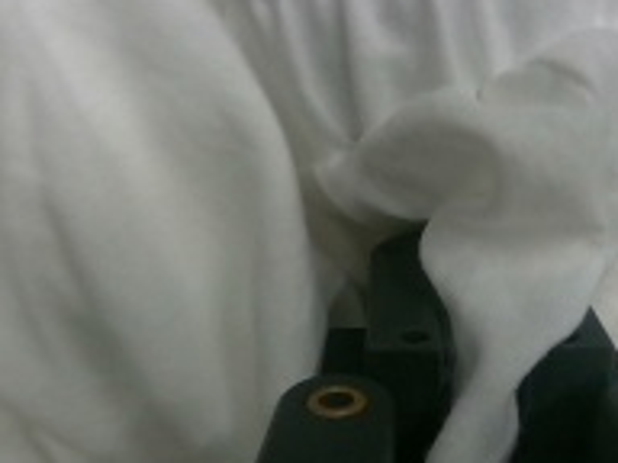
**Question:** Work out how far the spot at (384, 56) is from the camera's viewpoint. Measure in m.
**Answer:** Roughly 0.120 m.

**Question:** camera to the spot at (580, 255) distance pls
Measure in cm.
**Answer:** Roughly 8.8 cm.

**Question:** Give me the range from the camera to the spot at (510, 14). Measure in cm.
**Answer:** Roughly 12.3 cm.

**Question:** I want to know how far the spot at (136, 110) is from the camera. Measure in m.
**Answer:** Roughly 0.132 m.

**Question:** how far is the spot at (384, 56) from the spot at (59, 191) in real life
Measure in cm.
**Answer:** Roughly 6.0 cm.

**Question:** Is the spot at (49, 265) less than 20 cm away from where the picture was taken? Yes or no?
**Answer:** Yes.

